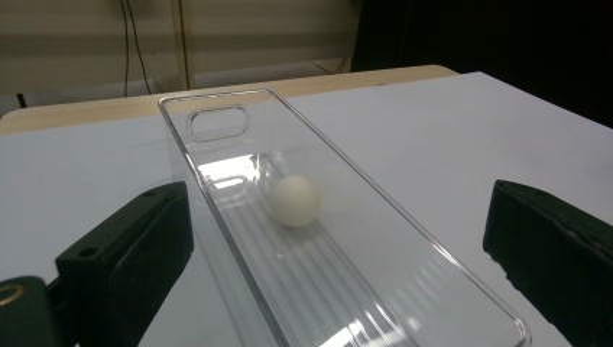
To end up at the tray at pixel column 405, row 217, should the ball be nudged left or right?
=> Right
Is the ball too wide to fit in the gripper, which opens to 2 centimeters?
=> Yes
